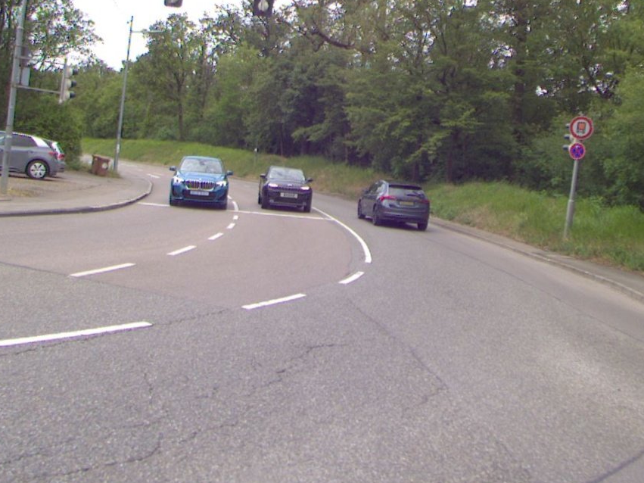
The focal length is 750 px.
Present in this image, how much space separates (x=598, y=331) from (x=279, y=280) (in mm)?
4127

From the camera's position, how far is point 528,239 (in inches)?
849

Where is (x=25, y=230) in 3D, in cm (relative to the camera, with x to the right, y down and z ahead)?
(-506, -19, 1275)

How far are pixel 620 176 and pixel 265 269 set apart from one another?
22398mm

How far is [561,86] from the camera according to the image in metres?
47.4

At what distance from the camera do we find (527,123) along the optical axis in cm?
4367

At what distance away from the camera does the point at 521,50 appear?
131ft

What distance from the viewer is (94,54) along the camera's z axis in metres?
36.0

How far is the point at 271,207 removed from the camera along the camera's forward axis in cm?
2744

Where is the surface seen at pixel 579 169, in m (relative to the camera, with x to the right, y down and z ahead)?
(10.80, -2.94, 31.17)

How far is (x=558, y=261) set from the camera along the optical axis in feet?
56.0

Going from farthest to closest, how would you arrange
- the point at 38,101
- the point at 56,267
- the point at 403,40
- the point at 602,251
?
the point at 403,40
the point at 38,101
the point at 602,251
the point at 56,267

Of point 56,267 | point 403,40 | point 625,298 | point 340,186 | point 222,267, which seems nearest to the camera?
point 56,267

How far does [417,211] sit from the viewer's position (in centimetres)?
2308

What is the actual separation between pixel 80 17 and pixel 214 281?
3376 centimetres

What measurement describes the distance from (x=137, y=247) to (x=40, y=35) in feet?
91.0

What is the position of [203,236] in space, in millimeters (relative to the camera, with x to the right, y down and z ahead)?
(-2392, -110, 15043)

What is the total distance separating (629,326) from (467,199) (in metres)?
20.8

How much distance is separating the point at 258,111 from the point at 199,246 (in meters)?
55.2

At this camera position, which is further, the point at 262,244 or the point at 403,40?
the point at 403,40

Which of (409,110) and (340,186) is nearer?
(409,110)

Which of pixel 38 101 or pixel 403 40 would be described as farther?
pixel 403 40

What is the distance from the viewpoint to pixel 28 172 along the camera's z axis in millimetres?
26302
